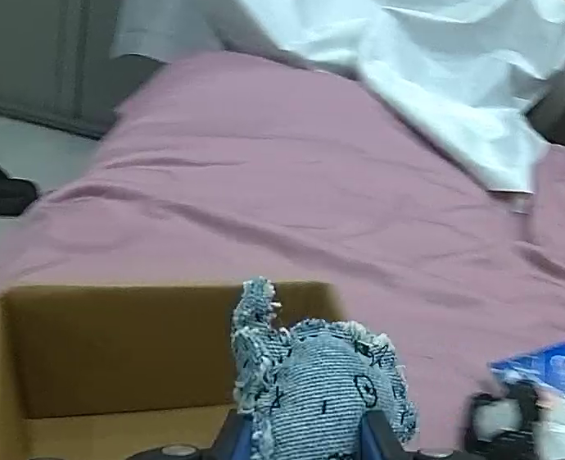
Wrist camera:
**The open cardboard box seen at (87, 339) — depth in m?**
0.27 meters

**what depth is the surface at (159, 170) at
(Unit: m)**
0.50 meters

**What's the z-distance of the surface at (535, 218) from the camera in m?**
0.56 meters

**Okay, how far behind the surface at (137, 348) does the surface at (395, 334) sit in m?**
0.12 meters

**From the camera, how far is the frayed blue denim stuffed toy seen at (316, 430) in m?**
0.14 meters

**Please tell me the depth of the surface at (42, 408) as seen from the camera. (Unit: m)**
0.29 meters

